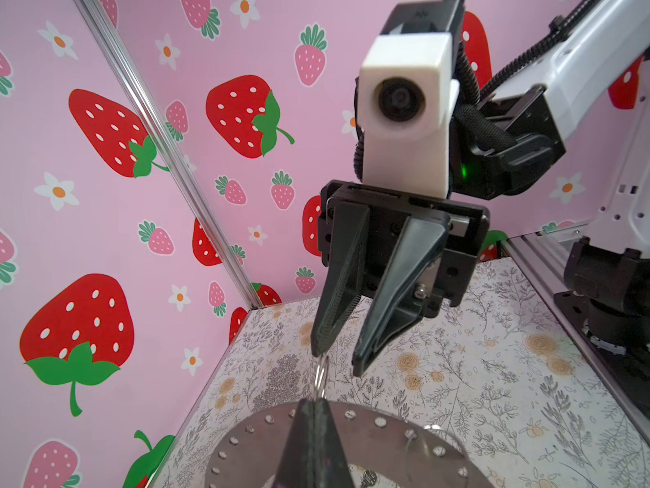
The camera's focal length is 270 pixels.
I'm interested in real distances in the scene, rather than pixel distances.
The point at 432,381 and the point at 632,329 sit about 25 cm from each other.
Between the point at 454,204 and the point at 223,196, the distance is 72 cm.
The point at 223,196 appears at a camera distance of 77 cm.
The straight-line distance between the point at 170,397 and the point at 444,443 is 66 cm.
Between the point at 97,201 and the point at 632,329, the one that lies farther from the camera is the point at 97,201.
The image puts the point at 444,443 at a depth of 10 cm.
